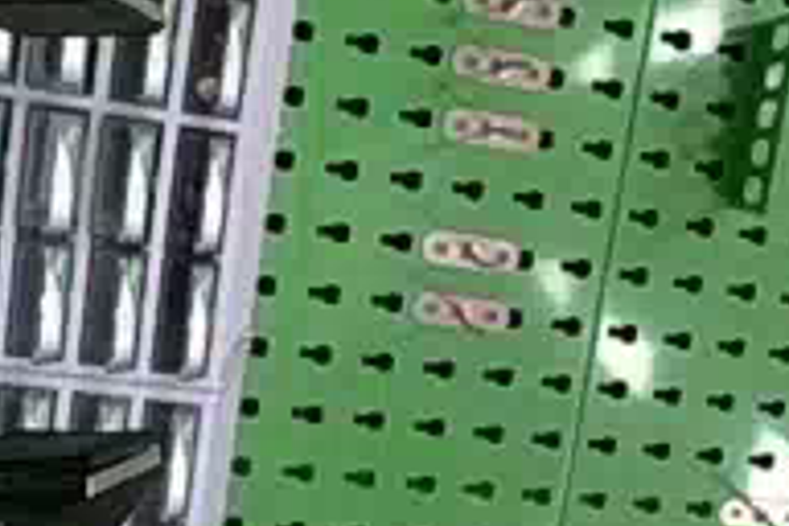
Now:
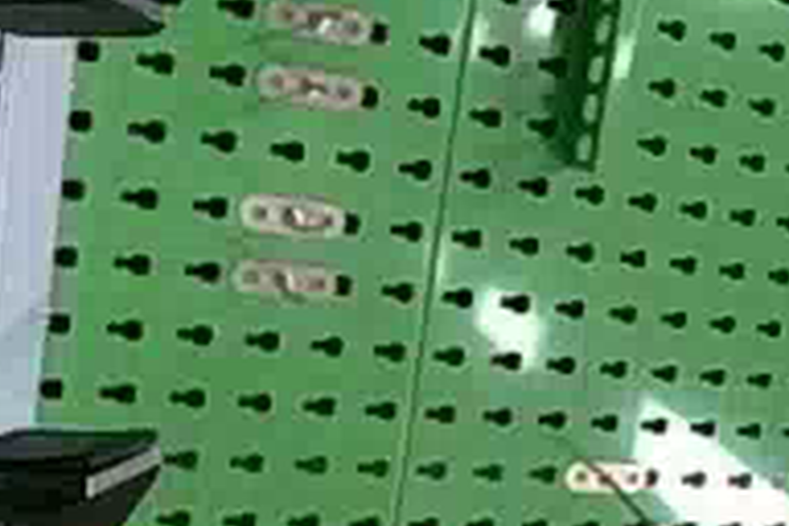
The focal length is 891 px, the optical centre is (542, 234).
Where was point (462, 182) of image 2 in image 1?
[630, 222]
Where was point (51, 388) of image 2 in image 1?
[249, 406]
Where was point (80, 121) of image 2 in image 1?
[284, 160]
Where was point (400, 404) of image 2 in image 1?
[564, 435]
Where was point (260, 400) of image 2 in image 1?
[435, 425]
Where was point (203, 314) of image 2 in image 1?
[385, 342]
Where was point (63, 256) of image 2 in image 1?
[265, 285]
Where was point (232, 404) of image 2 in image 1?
[409, 428]
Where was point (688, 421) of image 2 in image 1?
out of view
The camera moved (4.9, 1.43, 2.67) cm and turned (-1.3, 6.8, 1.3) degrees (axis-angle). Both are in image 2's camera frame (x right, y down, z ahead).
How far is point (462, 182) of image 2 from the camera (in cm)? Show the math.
In image 1: (630, 222)
Lens distortion: small
Corrected for the turn = (630, 222) rotated by (1.3, -6.8, -1.3) degrees = (523, 201)
Disparity in x = 523 - 462 = 61 px
Pixels from centre = 523 - 542 = -19 px
Depth = (focal length · move right - pixels from centre · move ahead) / disparity = (891 · 4.9 - (-19) · 2.67) / 61 = (4365.9 - (-50.73)) / 61 = 4416.63 / 61 = 72.4 cm
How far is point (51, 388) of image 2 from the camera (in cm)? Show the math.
In image 1: (249, 406)
Lens distortion: small
Corrected for the turn = (249, 406) rotated by (1.3, -6.8, -1.3) degrees = (132, 401)
Disparity in x = 132 - 51 = 81 px
Pixels from centre = 132 - 542 = -410 px
Depth = (focal length · move right - pixels from centre · move ahead) / disparity = (891 · 4.9 - (-410) · 2.67) / 81 = (4365.9 - (-1094.7)) / 81 = 5460.6 / 81 = 67.4 cm
